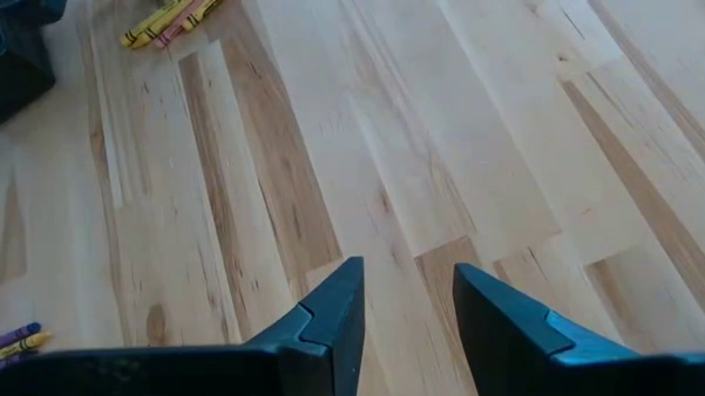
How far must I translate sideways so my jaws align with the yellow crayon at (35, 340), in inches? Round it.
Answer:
Roughly 11 in to the left for the yellow crayon at (35, 340).
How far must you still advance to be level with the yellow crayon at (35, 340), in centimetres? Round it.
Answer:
The yellow crayon at (35, 340): 15 cm.
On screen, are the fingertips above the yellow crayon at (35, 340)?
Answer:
Yes.
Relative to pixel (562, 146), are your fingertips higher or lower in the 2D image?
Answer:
The fingertips are lower in the 2D image.
